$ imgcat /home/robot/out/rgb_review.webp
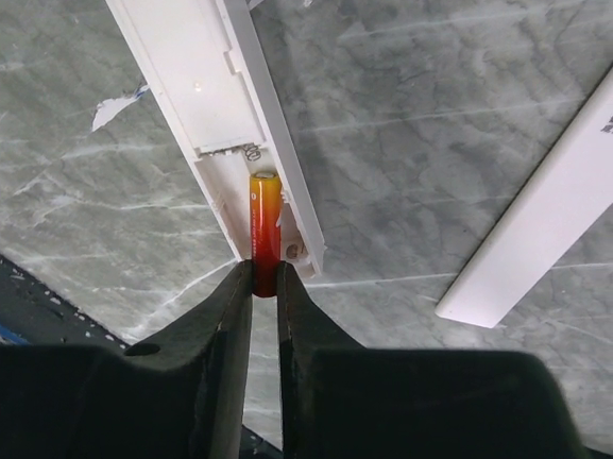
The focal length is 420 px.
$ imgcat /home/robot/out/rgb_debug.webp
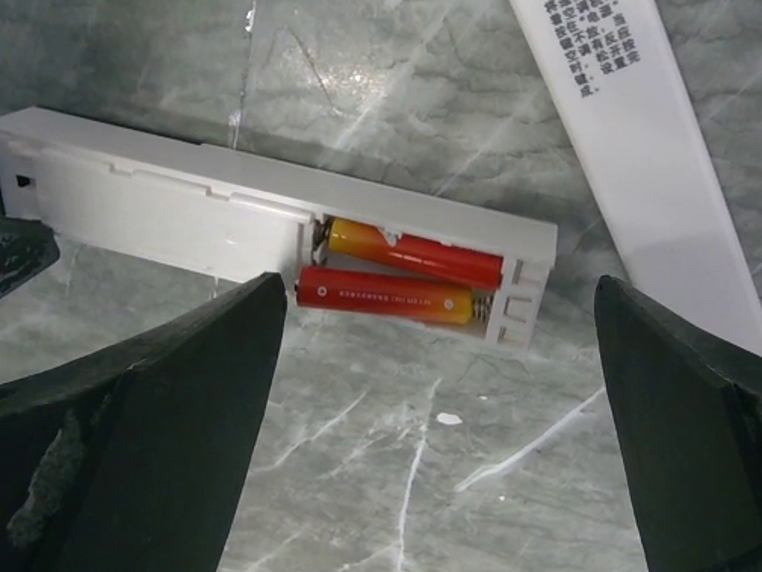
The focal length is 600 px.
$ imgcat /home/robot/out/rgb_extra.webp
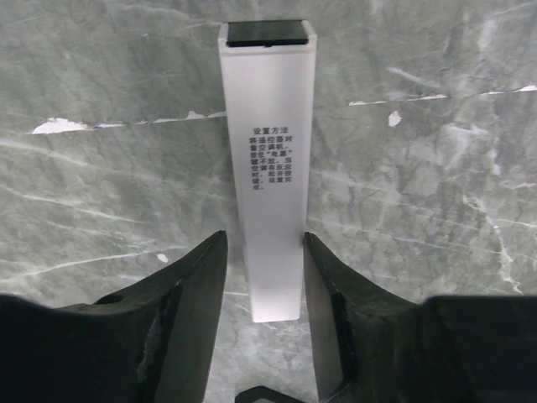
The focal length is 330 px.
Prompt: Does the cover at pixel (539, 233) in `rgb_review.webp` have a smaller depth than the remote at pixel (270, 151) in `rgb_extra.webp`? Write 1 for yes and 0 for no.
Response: 0

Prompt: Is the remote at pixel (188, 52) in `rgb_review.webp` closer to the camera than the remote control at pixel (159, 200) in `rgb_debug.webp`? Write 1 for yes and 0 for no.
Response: 1

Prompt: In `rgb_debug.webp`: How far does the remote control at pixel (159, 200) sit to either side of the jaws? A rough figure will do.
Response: 7 cm to the left

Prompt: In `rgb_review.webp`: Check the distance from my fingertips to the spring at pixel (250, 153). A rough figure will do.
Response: Approx. 4 cm

